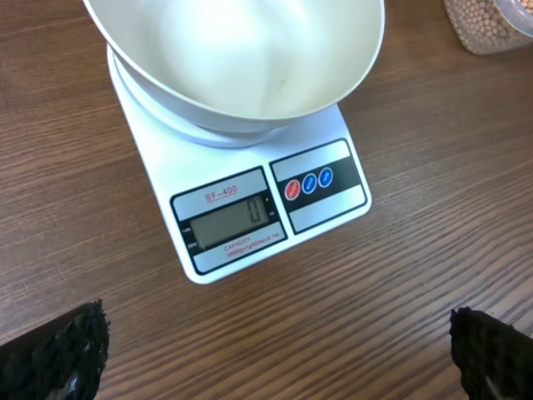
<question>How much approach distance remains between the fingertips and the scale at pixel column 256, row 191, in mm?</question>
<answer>165 millimeters or so.</answer>
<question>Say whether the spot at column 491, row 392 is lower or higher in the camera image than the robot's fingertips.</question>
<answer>In the camera image, the spot at column 491, row 392 appears lower than the robot's fingertips.</answer>
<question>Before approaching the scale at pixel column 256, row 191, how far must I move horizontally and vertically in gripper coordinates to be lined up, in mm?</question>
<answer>It's 22 millimeters left and 41 millimeters down in the gripper's frame.</answer>
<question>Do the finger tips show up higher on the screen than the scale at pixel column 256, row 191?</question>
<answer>No.</answer>
